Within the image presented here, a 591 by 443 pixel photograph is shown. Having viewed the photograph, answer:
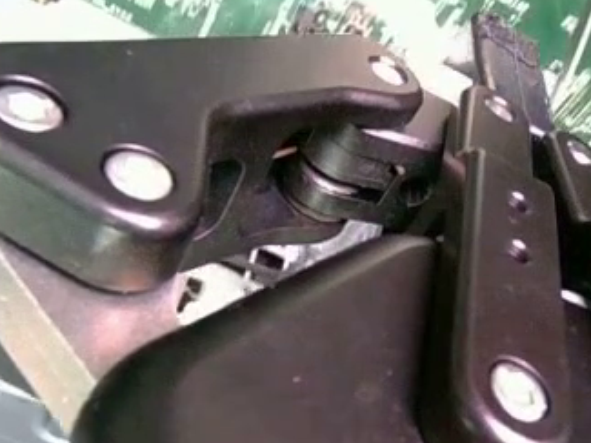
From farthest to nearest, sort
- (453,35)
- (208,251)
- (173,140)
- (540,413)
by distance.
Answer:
(453,35), (208,251), (173,140), (540,413)

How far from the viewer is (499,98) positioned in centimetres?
11.7

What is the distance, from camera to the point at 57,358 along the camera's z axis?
7.1cm

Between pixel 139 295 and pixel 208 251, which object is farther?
pixel 208 251

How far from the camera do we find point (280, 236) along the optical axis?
109mm

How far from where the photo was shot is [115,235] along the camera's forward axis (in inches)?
2.74

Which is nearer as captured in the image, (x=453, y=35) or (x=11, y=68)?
(x=11, y=68)

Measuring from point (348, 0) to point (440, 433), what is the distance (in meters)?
0.18

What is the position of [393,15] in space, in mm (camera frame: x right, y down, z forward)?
(29, -60, 216)

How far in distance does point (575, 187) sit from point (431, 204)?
0.02 meters

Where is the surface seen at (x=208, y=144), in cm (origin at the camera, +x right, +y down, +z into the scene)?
(-0.9, -0.8, 8.4)

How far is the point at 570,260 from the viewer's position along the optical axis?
0.10 meters

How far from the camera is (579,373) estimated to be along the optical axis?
0.07m

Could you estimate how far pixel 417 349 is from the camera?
69mm

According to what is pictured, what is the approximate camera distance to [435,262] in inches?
3.22

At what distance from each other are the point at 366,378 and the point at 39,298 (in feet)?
0.10

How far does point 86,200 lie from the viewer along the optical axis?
69mm

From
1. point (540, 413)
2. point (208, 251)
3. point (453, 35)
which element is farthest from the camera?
point (453, 35)

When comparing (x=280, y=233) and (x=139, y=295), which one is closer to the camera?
(x=139, y=295)

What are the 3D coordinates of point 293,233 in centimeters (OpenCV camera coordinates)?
(0.0, 0.2, 10.9)

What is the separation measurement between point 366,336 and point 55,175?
3.2 centimetres

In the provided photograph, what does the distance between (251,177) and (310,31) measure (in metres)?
0.13

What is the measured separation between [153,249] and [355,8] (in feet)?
0.53
